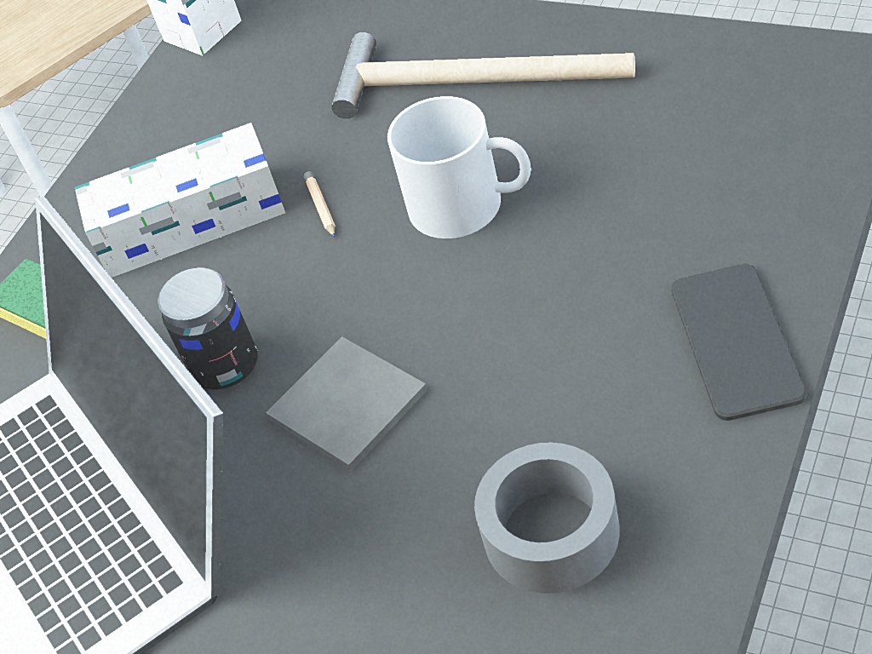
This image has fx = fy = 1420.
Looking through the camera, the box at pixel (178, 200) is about 137 cm away.
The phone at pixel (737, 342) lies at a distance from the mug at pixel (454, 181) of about 30 cm.
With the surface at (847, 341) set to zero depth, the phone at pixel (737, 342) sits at -98 cm.
